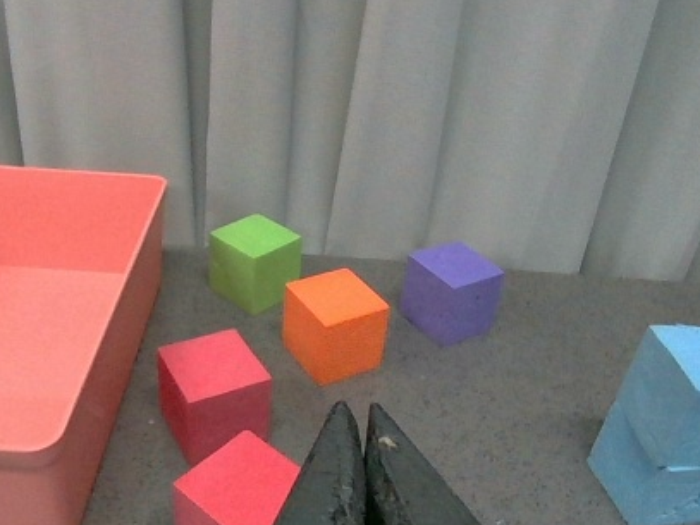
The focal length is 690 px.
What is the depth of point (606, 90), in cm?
61.0
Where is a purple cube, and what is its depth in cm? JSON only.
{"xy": [451, 284], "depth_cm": 56.3}
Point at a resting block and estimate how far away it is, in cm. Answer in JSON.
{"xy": [229, 498], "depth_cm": 36.7}
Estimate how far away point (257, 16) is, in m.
0.577
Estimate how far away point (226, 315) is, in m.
0.618
